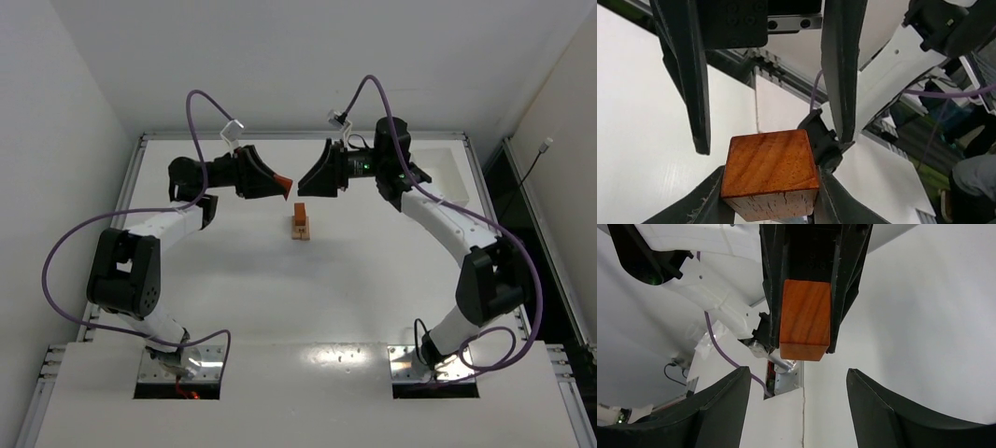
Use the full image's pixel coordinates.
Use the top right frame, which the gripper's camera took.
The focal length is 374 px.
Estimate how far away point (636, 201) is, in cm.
47.3
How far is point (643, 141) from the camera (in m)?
0.543
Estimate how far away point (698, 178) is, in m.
0.567
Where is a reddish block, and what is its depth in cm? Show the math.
Pixel: (770, 176)
Edge pixels: (723, 181), (817, 171)
Size in pixels = sqrt((817 - 723)**2 + (181 - 171)**2) = 95 px
Real size ~ 3.2 cm
Distance from the camera = focal length * real size / size in pixels = 374 * 3.2 / 95 = 12.6 cm
